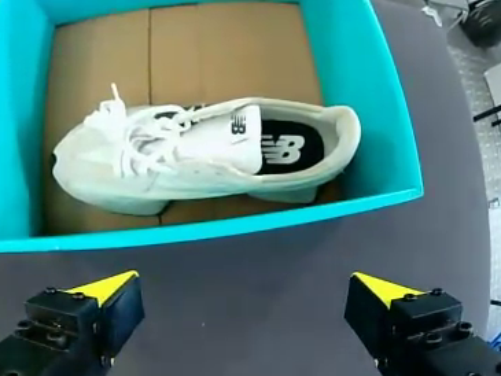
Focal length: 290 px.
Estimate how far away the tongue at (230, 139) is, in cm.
22.4
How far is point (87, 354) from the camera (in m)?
0.06
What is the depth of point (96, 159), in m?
0.23
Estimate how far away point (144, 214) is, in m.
0.28
